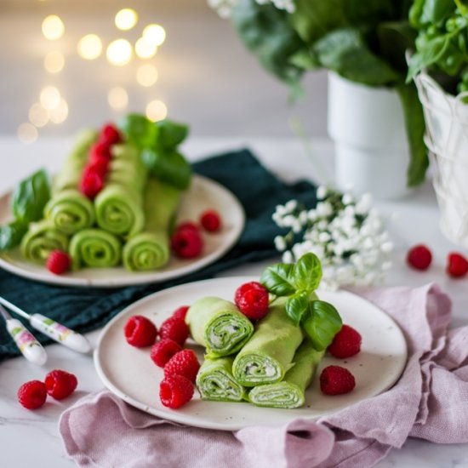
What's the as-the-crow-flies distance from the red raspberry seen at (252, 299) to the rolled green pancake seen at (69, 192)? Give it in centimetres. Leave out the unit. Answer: 28
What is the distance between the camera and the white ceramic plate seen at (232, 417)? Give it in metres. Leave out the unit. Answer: 0.89
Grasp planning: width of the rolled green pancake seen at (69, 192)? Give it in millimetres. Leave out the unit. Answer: 34
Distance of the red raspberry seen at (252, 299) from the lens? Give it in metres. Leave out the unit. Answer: 0.92
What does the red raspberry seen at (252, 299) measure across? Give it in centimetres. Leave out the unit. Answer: 2
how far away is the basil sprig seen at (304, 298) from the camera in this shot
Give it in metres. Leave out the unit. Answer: 0.92
